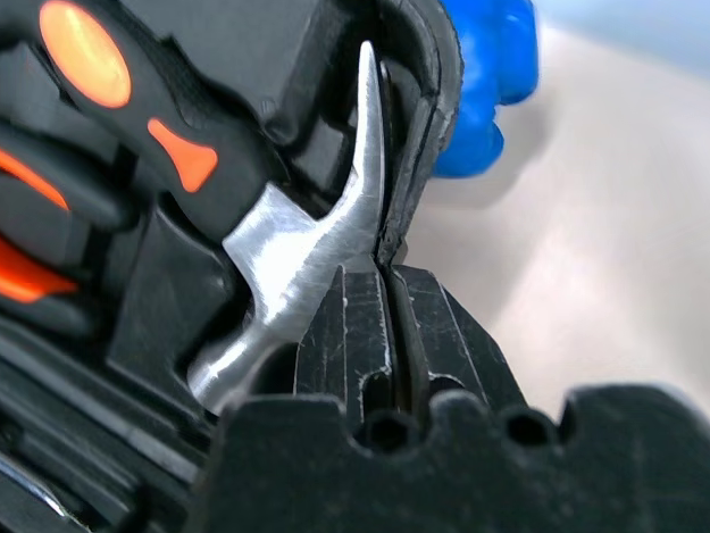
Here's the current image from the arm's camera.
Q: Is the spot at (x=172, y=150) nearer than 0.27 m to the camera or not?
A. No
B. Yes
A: B
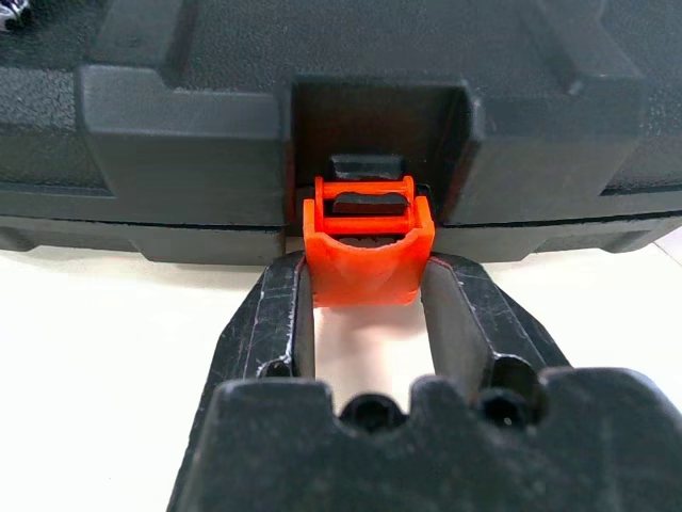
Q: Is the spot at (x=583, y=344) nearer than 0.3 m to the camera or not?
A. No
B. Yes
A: B
